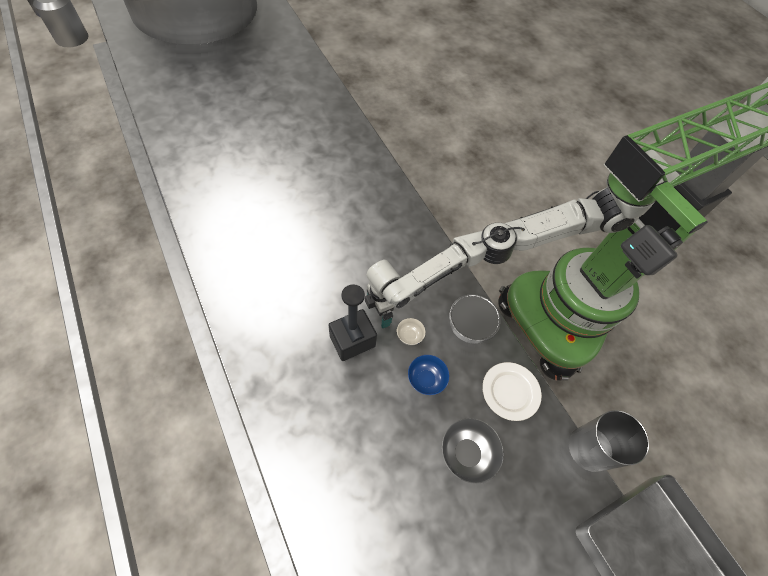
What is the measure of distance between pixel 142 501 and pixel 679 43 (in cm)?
510.6

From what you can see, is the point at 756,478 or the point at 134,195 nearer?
the point at 756,478

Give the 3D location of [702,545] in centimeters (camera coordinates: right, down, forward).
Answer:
(85.2, 68.9, 120.8)

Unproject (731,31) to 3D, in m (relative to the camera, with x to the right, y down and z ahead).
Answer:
(3.117, -2.301, 4.050)

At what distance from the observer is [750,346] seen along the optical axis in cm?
252.9

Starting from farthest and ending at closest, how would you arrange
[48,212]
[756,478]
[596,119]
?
[596,119] > [756,478] > [48,212]

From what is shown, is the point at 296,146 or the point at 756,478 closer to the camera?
the point at 296,146

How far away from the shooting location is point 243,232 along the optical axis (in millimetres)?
1599

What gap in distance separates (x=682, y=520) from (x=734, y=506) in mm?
1268

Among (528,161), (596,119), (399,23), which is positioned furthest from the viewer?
(399,23)

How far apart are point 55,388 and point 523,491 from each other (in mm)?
2176

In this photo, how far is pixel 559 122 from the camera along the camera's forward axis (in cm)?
332.0

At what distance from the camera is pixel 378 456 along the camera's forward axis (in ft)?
4.158

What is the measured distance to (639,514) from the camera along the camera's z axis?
1.236 metres

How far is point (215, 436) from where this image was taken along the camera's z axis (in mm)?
2116

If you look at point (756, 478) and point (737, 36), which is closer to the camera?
point (756, 478)

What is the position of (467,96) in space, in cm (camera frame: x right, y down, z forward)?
(62.7, -143.9, 339.3)

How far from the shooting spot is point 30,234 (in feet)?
8.449

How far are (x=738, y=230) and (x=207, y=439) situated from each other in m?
3.408

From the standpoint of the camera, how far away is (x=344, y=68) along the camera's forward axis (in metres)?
3.457

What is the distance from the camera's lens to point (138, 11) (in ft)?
6.538

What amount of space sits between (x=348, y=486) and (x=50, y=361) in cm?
186.2

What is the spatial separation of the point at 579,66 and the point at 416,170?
5.990 feet
